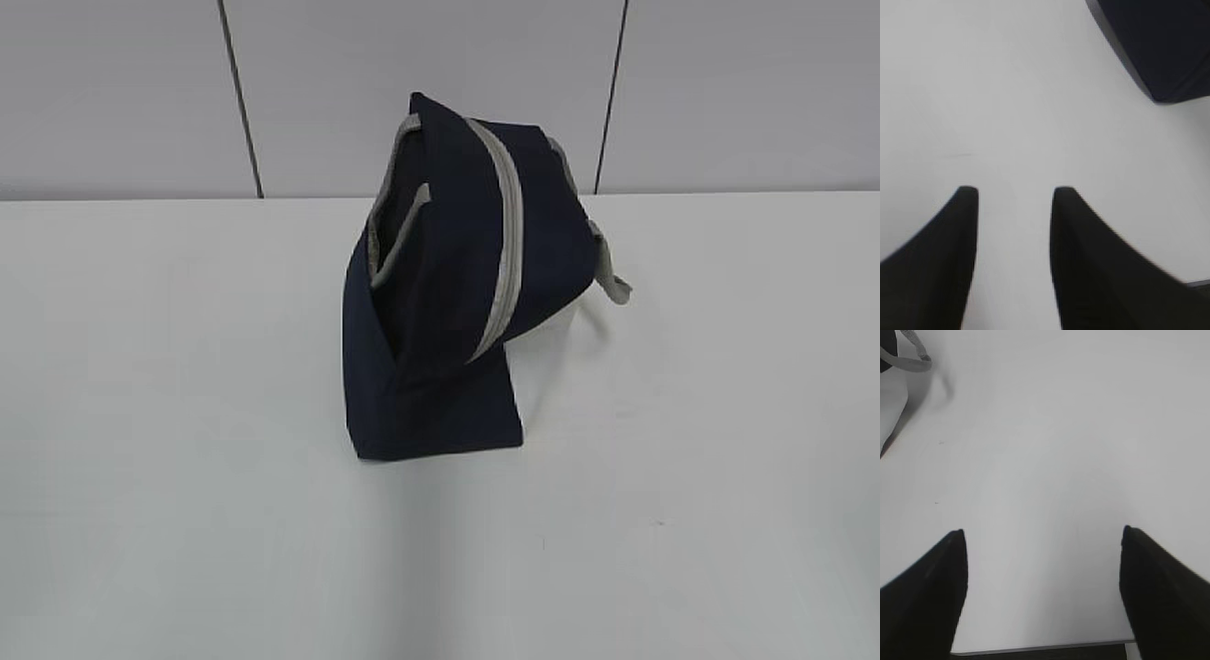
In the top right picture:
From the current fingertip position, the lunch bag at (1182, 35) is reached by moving 0.181 m right, 0.001 m up and 0.341 m forward.
